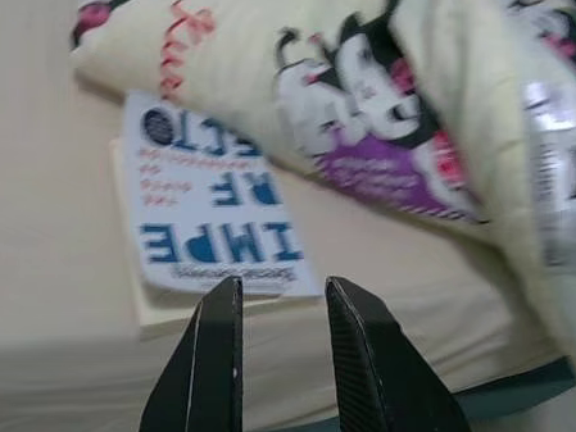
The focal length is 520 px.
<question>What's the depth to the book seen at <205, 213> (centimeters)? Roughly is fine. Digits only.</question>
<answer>46</answer>
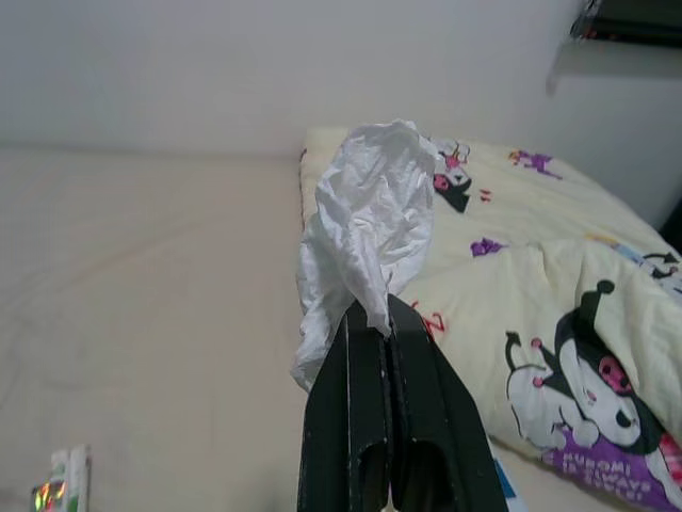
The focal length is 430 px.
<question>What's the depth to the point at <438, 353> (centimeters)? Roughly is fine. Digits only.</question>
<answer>8</answer>
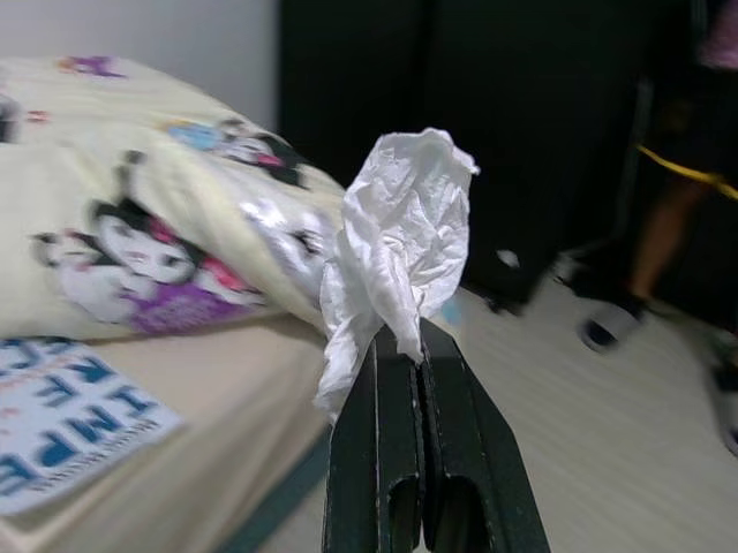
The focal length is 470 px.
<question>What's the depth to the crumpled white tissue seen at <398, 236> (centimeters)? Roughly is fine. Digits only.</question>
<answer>12</answer>
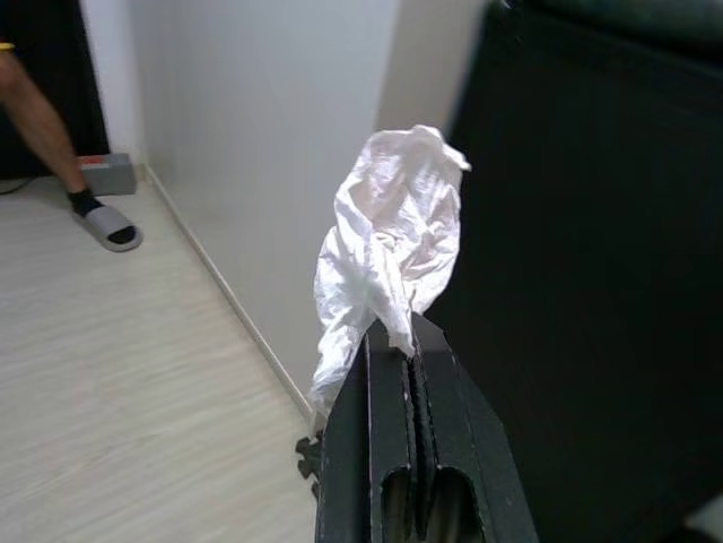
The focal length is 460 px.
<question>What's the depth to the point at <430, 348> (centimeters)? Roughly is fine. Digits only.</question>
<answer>8</answer>
